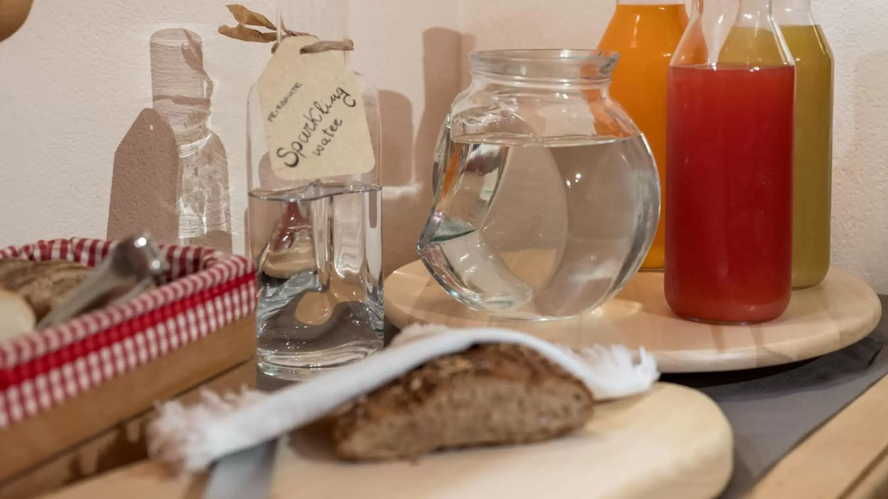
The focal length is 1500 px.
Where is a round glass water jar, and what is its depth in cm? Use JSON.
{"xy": [539, 187], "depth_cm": 111.1}
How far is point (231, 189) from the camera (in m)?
1.222
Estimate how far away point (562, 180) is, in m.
1.106
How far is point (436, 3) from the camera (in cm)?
150.9
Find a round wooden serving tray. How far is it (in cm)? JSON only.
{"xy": [661, 328], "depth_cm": 111.4}
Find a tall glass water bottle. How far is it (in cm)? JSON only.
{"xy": [315, 187], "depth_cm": 111.8}
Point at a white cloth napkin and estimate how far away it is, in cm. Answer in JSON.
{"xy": [362, 377], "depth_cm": 89.2}
